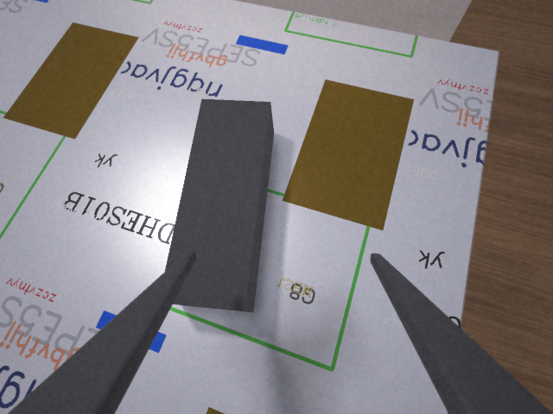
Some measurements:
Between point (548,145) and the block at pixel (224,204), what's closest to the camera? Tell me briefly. The nearer one is the block at pixel (224,204).
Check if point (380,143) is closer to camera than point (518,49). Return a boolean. true
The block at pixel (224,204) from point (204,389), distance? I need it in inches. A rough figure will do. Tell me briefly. The distance is about 5 inches.
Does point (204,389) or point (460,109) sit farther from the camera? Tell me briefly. Probably point (460,109).
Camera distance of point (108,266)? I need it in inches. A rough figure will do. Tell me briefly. Point (108,266) sits about 10 inches away.
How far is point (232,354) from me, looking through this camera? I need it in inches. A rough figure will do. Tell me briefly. That's 9 inches.
